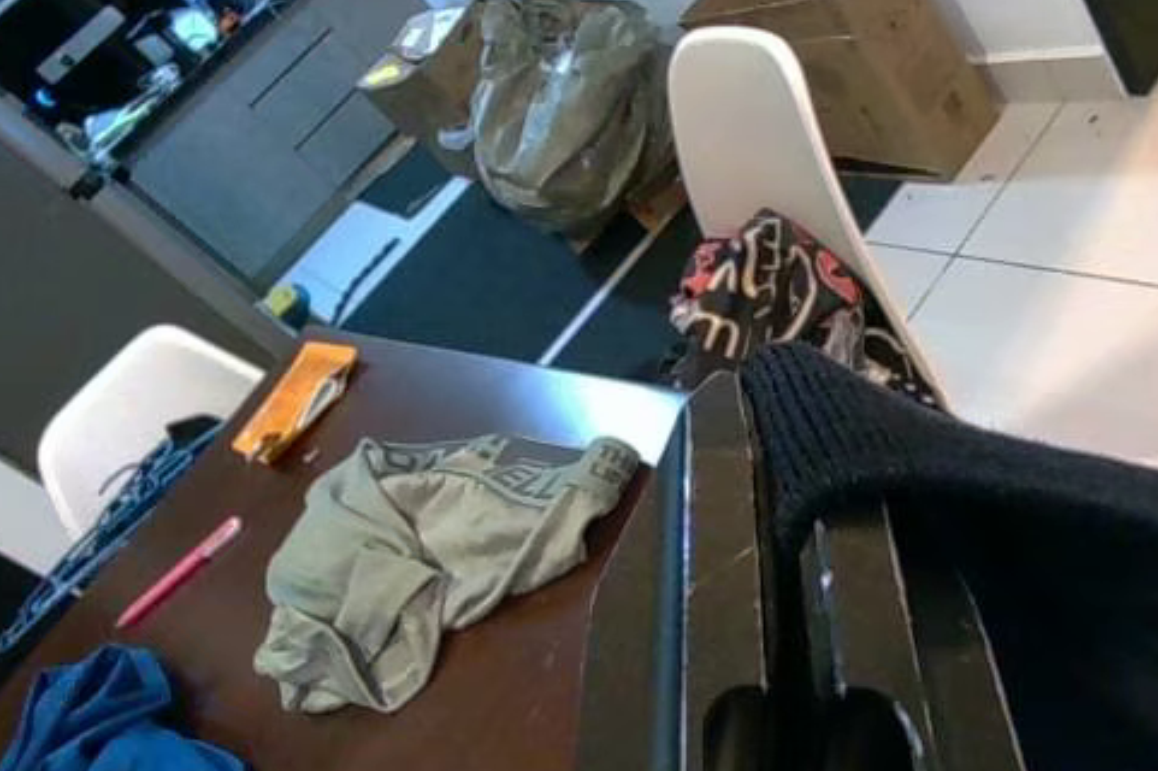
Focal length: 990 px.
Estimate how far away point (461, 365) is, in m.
0.75
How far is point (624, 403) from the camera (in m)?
0.56
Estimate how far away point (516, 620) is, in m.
0.49
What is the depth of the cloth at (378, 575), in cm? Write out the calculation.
Real size ≈ 20.2 cm
Edges: (258, 672), (542, 444)
Apparent size = √((542 - 258)² + (672 - 444)²) = 364 px
Depth = focal length · real size / apparent size = 990 · 20.2 / 364 = 54.9 cm
